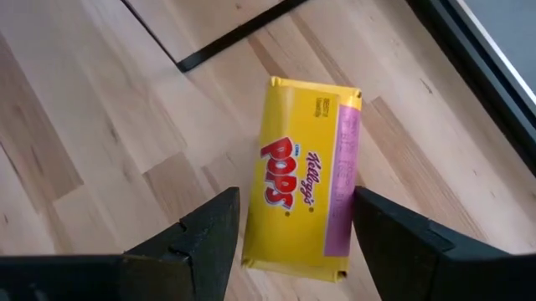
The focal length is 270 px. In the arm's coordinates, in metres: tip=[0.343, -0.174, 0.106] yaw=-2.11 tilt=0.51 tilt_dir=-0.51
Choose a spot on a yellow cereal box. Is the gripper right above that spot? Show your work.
Yellow cereal box: at (298, 228)
Where the gripper would land: (299, 197)
Offset right in the picture ≈ -0.001 m
Offset up in the picture ≈ -0.011 m
Picture right, in the arm's axes = (cos(yaw), sin(yaw)) = (cos(-2.11), sin(-2.11)) = (-0.513, -0.858)
Picture up, in the arm's axes = (-sin(yaw), cos(yaw)) = (0.858, -0.513)
Move = offset right · picture right + offset up · picture up = -0.001 · (-0.513, -0.858) + (-0.011) · (0.858, -0.513) = (-0.009, 0.007) m
New position = tip + move = (0.343, -0.174) + (-0.009, 0.007) = (0.334, -0.167) m
Length of the move = √((-0.009)² + 0.007²) = 0.011 m
Lined up (within 0.02 m)? 0.011 < 0.02, so yes
